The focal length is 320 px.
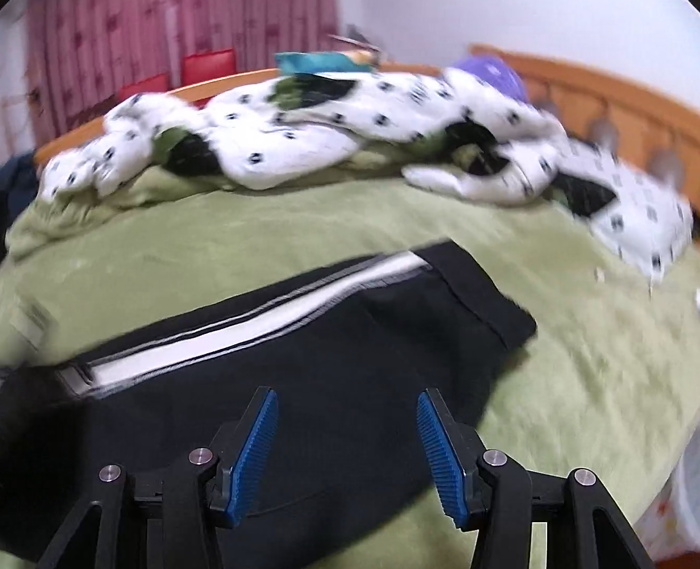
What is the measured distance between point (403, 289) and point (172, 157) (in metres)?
0.605

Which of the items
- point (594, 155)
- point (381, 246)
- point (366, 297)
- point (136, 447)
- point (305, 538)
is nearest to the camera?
point (305, 538)

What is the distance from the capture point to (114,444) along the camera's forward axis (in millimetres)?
198

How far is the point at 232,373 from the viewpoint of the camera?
0.871 ft

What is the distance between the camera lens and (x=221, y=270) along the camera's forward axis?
419 millimetres

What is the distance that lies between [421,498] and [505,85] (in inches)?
48.38

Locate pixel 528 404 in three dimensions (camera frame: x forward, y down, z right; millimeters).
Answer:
(238, 104, 160)

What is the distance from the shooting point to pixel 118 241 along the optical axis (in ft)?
1.688

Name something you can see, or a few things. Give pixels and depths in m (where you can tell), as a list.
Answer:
- waistband (476, 292): 0.284 m
- wooden headboard (654, 131)
- white dotted quilt (341, 115): 0.591 m
- green bed cover (601, 354): 0.271 m

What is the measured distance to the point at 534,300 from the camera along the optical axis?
13.63 inches

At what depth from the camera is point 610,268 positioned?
0.407 metres

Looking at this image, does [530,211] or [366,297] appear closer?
[366,297]

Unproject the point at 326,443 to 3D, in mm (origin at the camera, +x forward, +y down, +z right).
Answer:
(214, 116, -17)

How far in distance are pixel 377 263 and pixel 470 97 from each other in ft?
1.498

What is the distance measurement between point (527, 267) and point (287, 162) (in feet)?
1.541

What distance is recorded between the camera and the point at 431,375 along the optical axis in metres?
0.246

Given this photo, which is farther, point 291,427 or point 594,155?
point 594,155

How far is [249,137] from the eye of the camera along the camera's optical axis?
60.5 centimetres
